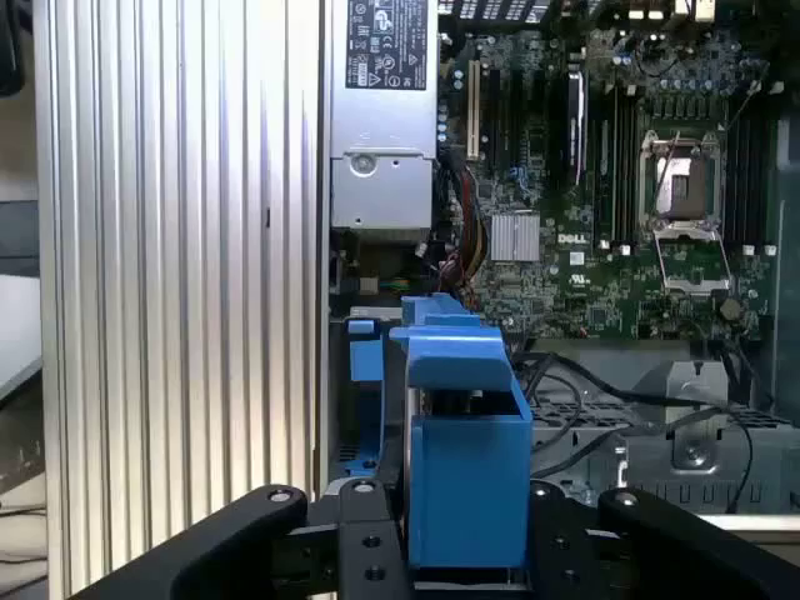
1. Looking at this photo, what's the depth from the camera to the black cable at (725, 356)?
Approximately 18.4 in.
